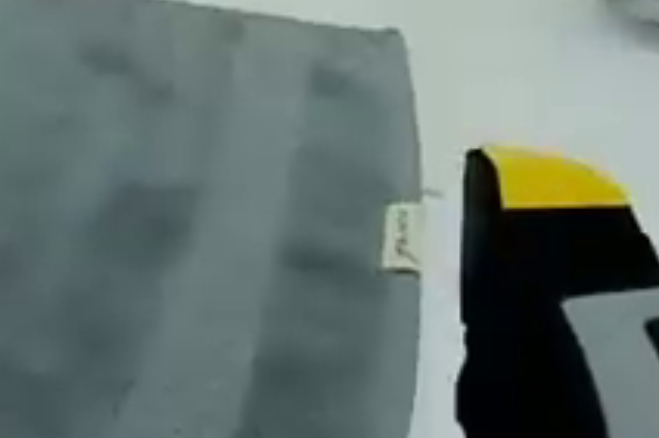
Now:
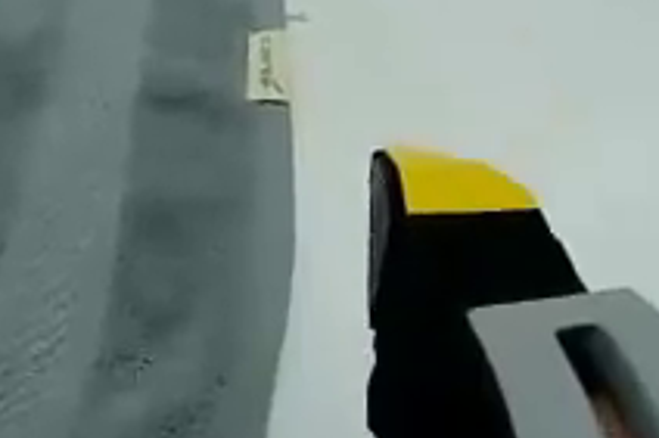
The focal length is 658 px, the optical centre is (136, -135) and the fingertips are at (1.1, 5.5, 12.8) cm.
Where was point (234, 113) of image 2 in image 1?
[367, 280]
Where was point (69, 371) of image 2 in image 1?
out of view
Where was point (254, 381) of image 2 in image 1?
out of view
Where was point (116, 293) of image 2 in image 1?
out of view
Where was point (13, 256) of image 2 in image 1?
[140, 393]
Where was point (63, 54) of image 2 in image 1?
[204, 204]
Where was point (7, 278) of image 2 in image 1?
[132, 413]
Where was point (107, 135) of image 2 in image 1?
[242, 287]
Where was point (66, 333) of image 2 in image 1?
out of view
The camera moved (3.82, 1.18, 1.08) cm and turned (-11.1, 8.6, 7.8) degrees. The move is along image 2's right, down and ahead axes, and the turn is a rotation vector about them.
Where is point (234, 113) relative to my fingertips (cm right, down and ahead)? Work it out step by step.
Match in image 1: (367, 280)
Lens distortion: too large to triangulate
Depth ≈ 24.4 cm
Right of the camera ≈ 3.9 cm
Down from the camera ≈ 9.8 cm
From the fingertips = (right, down, depth) - fingertips = (3.9, 9.8, 24.4) - (1.1, 5.5, 12.8) = (2.8, 4.3, 11.6) cm
Is that point where the fingertips would close? no
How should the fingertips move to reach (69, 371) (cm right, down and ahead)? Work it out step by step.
Match in image 1: out of view, so can't triangulate
Depth ≈ 16.0 cm
Right of the camera ≈ -2.1 cm
Down from the camera ≈ 15.9 cm
From the fingertips = (right, down, depth) - fingertips = (-2.1, 15.9, 16.0) - (1.1, 5.5, 12.8) = (-3.2, 10.4, 3.2) cm
Is that point where the fingertips would close? no
